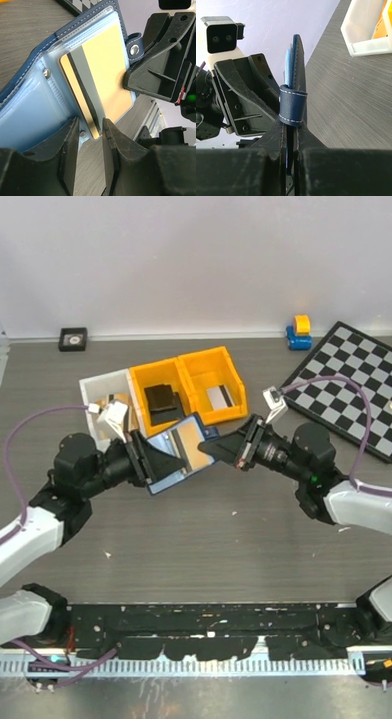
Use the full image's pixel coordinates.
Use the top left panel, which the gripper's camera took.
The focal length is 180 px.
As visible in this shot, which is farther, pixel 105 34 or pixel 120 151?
pixel 105 34

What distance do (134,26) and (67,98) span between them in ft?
2.23

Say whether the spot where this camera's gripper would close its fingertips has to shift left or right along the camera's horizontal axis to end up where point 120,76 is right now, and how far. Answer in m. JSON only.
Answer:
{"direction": "right", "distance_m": 0.027}

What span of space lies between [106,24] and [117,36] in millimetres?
14

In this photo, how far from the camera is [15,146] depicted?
11.0 centimetres

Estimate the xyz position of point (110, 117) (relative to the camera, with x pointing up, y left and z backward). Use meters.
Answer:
(-0.018, -0.012, -0.163)

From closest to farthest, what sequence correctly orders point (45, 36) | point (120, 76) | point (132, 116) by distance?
point (120, 76) → point (45, 36) → point (132, 116)

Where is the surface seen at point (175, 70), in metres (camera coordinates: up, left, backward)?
(0.031, -0.087, -0.200)

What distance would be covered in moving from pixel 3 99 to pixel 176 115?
81.7 cm

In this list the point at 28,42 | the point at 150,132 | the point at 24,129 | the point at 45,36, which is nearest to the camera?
the point at 24,129

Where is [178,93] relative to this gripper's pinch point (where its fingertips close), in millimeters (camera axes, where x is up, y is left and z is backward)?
(24, -99, -52)

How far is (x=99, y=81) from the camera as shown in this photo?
0.455ft

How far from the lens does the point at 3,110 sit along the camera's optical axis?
3.93 inches

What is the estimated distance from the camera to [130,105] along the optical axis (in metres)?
0.18

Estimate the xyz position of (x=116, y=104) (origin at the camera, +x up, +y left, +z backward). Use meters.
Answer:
(-0.006, -0.017, -0.162)

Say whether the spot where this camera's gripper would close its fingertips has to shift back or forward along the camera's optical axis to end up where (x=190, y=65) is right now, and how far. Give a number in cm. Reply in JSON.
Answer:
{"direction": "forward", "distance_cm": 5.3}

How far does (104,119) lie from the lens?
0.437 ft

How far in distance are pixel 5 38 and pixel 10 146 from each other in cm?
25.7

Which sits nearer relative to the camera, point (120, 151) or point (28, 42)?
point (120, 151)

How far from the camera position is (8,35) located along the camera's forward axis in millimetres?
306

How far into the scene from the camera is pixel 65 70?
11.5 centimetres

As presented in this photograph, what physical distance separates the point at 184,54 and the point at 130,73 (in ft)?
0.28

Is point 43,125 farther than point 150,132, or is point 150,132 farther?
point 150,132

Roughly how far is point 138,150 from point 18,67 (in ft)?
0.95

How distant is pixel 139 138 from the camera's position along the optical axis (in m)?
0.58

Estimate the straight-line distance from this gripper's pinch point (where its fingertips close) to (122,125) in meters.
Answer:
0.40

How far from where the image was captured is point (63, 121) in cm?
13.1
